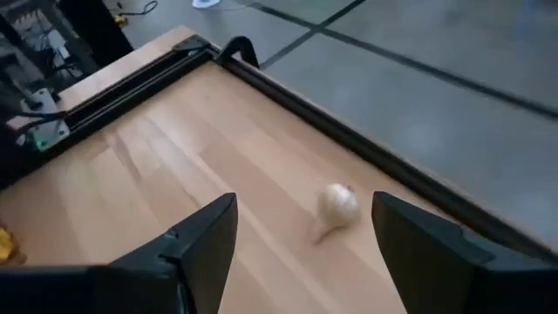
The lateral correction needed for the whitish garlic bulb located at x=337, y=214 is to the right.
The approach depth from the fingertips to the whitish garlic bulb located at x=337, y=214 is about 16.6 centimetres.
